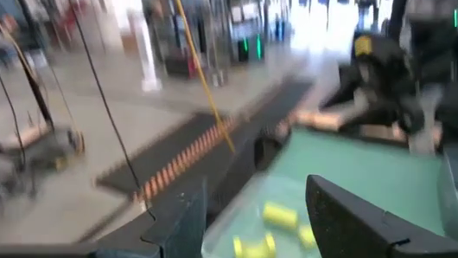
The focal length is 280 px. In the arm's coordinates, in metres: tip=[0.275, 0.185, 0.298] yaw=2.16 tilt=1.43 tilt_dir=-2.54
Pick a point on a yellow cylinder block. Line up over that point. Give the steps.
Yellow cylinder block: pixel (282, 216)
Going straight down, the gripper lands: below the picture
Gap right in the picture ≈ 0.049 m
Gap up in the picture ≈ 0.271 m
Picture right, in the arm's axes = (cos(yaw), sin(yaw)) = (cos(2.16), sin(2.16)) = (-0.556, 0.831)
Picture up, in the arm's axes = (-sin(yaw), cos(yaw)) = (-0.831, -0.556)
Move = gap right × picture right + gap up × picture up = 0.049 × (-0.556, 0.831) + 0.271 × (-0.831, -0.556) = (-0.252, -0.110) m
Target = tip + move = (0.275, 0.185) + (-0.252, -0.110) = (0.023, 0.075) m
Length of the move = √((-0.252)² + (-0.110)²) = 0.275 m
Lined up already (within 0.02 m)? 0.275 ≥ 0.02, so no
